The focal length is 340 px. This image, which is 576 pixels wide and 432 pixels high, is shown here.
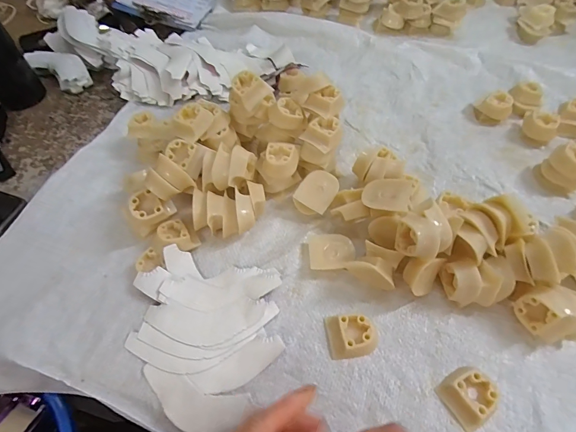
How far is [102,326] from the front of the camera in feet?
1.075

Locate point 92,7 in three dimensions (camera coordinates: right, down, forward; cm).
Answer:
(-36.7, -39.0, 61.1)

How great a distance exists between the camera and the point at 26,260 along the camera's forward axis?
352 mm

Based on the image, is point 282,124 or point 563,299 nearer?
point 563,299

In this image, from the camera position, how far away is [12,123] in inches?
19.05

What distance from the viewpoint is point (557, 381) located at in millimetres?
315

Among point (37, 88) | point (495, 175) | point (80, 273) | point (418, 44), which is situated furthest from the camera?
point (418, 44)

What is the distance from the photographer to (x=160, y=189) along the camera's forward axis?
1.121 ft

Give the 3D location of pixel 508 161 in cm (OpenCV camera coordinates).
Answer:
(28.2, -7.0, 44.9)

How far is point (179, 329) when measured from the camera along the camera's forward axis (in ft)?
1.066

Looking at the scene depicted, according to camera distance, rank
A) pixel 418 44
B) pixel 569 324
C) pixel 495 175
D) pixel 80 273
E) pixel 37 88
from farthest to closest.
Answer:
1. pixel 418 44
2. pixel 37 88
3. pixel 495 175
4. pixel 80 273
5. pixel 569 324

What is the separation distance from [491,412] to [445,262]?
125mm

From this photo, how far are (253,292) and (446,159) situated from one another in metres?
0.295

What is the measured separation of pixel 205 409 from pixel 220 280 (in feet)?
0.371

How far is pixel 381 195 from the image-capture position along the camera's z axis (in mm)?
355

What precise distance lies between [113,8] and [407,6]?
0.517m

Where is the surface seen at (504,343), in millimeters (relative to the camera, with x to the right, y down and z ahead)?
(200, 117, 332)

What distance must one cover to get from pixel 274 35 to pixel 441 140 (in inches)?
13.30

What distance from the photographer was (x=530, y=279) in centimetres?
31.7

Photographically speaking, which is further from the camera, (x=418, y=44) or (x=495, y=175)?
(x=418, y=44)

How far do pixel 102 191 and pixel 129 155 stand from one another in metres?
0.061

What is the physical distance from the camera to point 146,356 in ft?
1.027

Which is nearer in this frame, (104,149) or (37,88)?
(104,149)
